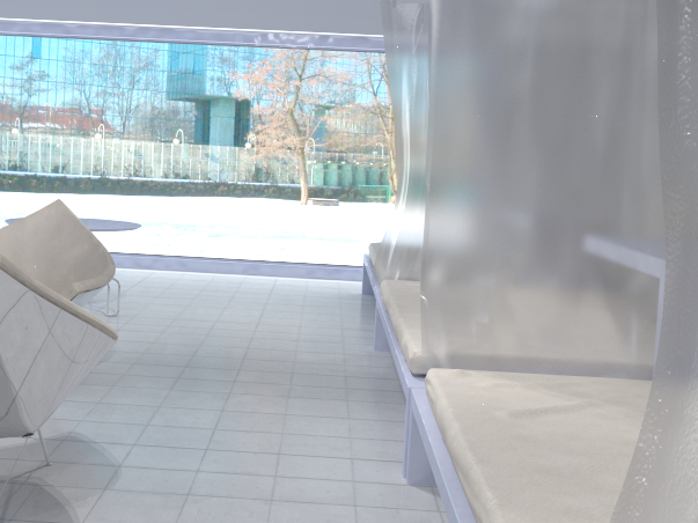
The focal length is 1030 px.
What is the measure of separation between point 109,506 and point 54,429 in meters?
0.81

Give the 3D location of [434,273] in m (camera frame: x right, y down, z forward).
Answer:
(0.27, 0.04, 3.32)

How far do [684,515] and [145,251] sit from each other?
9279 mm

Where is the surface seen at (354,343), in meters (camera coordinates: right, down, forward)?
(0.03, 0.45, 5.72)

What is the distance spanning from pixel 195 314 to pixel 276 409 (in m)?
2.30

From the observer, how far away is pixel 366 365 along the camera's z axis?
16.9ft

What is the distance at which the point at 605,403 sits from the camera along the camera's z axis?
2842mm

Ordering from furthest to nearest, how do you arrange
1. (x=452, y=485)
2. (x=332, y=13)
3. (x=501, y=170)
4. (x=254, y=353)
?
(x=332, y=13)
(x=254, y=353)
(x=501, y=170)
(x=452, y=485)

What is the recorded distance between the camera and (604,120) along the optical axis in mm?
3280

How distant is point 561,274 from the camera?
3.31 meters

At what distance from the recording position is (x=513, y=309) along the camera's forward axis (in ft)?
10.9

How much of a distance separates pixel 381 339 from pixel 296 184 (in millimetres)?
4726

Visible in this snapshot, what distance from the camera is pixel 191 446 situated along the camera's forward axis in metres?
3.57

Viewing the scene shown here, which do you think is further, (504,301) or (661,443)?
(504,301)

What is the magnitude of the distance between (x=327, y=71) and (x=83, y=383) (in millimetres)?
6122

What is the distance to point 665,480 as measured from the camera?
1164mm

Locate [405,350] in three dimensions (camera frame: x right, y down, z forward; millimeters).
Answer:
(199, 312, 3676)

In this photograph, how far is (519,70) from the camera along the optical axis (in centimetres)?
327

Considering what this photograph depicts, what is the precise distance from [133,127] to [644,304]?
7425 mm

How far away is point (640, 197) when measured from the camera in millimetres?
3329

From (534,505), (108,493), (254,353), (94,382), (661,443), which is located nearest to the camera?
(661,443)

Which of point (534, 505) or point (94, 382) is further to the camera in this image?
point (94, 382)

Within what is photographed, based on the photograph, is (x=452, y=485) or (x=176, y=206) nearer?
(x=452, y=485)
